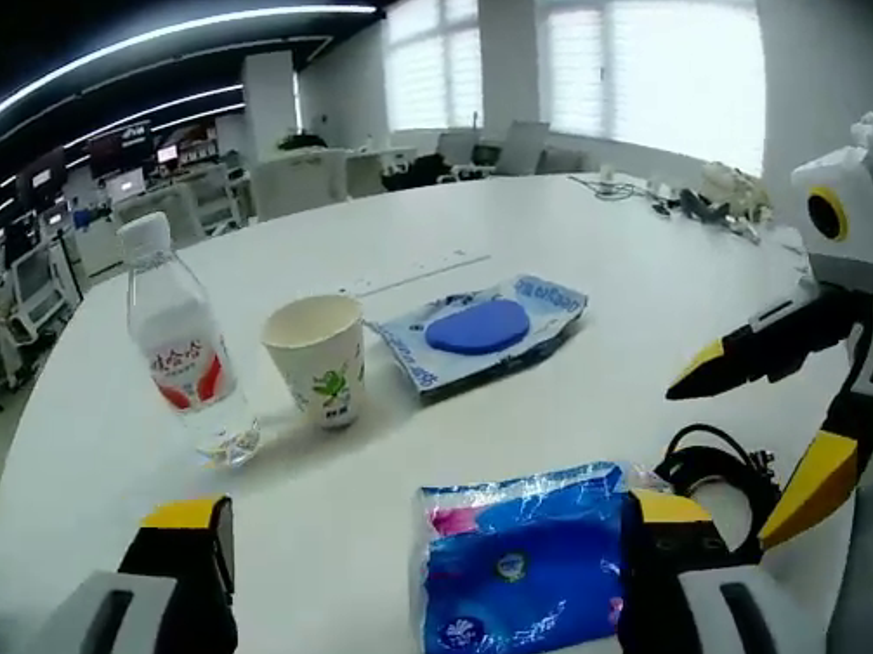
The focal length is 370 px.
Which is closer to the camera if you compare the paper cup at (x=299, y=325) and the blue wipes pack at (x=519, y=557)? The blue wipes pack.
The paper cup at (x=299, y=325) — how wide is it in reality in m? Roughly is fine. About 0.06 meters.
Check the length of the paper cup at (x=299, y=325). Give it in m. Roughly is fine. About 0.09 meters.
For this image, determine the depth of the blue tissue packet at (x=438, y=375). Give it in m. Roughly is fine. About 0.29 meters.
how far the blue wipes pack at (x=519, y=557) from the blue tissue packet at (x=438, y=375)
Give it in m. Roughly is fine. About 0.16 meters.
